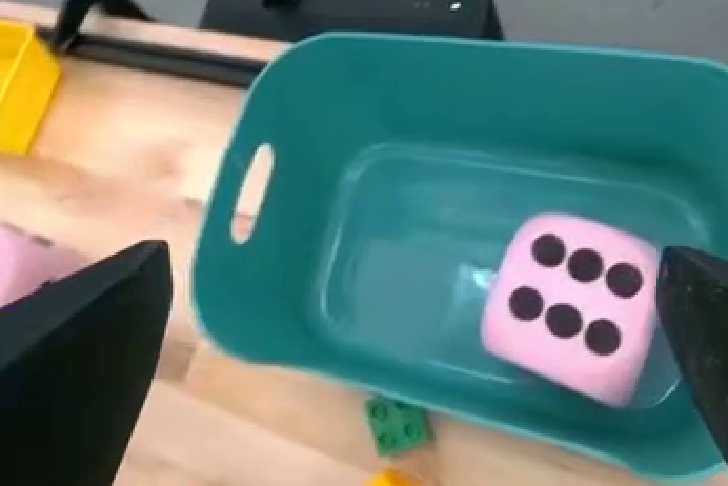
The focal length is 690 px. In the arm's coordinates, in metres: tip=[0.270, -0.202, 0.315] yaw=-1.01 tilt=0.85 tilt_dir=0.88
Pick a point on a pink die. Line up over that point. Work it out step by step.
Pink die: at (571, 310)
Where the gripper would land: (567, 412)
Offset right in the picture ≈ 0.012 m
Offset up in the picture ≈ 0.042 m
Picture right, in the arm's axes = (cos(yaw), sin(yaw)) = (cos(-1.01), sin(-1.01)) = (0.532, -0.847)
Picture up, in the arm's axes = (-sin(yaw), cos(yaw)) = (0.847, 0.532)
Move = offset right × picture right + offset up × picture up = 0.012 × (0.532, -0.847) + 0.042 × (0.847, 0.532) = (0.042, 0.012) m
New position = tip + move = (0.270, -0.202) + (0.042, 0.012) = (0.312, -0.190) m
Length of the move = √(0.042² + 0.012²) = 0.044 m
Lined up already (within 0.02 m)? 0.044 ≥ 0.02, so no
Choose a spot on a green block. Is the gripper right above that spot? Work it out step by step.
Green block: at (398, 421)
Where the gripper would land: (567, 412)
Offset right in the picture ≈ -0.097 m
Offset up in the picture ≈ -0.002 m
Picture right, in the arm's axes = (cos(yaw), sin(yaw)) = (cos(-1.01), sin(-1.01)) = (0.532, -0.847)
Picture up, in the arm's axes = (-sin(yaw), cos(yaw)) = (0.847, 0.532)
Move = offset right × picture right + offset up × picture up = -0.097 × (0.532, -0.847) + (-0.002) × (0.847, 0.532) = (-0.053, 0.081) m
New position = tip + move = (0.270, -0.202) + (-0.053, 0.081) = (0.217, -0.121) m
Length of the move = √((-0.053)² + 0.081²) = 0.097 m
Lined up (within 0.02 m)? 0.097 ≥ 0.02, so no
